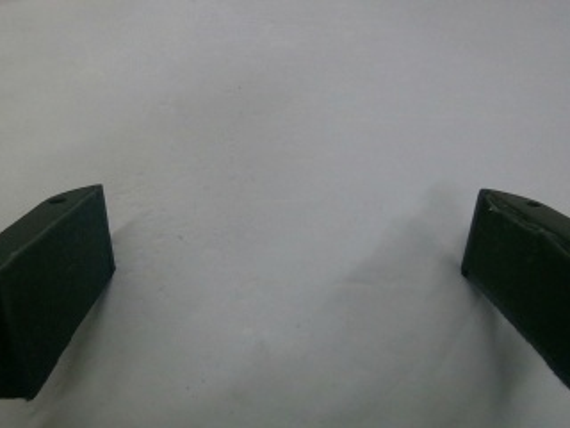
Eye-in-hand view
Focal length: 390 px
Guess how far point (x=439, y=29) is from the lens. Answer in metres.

Approximately 0.140 m.

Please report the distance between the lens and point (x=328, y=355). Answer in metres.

Point (x=328, y=355) sits about 0.091 m away.

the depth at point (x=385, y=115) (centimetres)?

Around 12.2 cm.

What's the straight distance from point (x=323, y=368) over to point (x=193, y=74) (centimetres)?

The distance is about 9.5 cm.

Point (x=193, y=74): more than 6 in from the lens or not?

no

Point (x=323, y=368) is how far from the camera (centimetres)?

About 8.9 cm.

